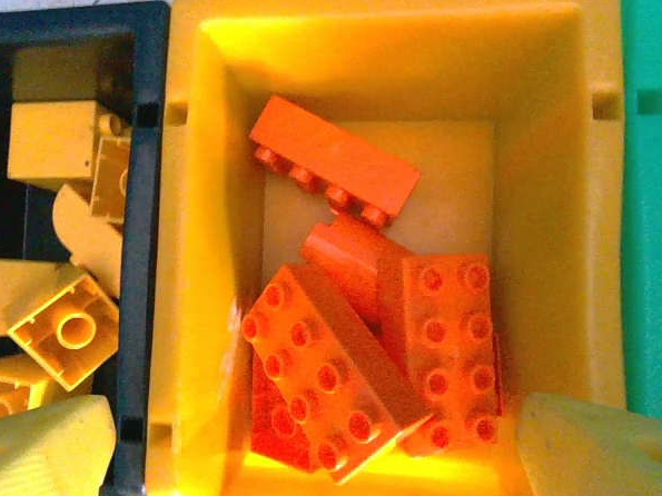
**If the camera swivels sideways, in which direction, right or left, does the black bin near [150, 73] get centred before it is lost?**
left

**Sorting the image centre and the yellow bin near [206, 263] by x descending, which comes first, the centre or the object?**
the centre

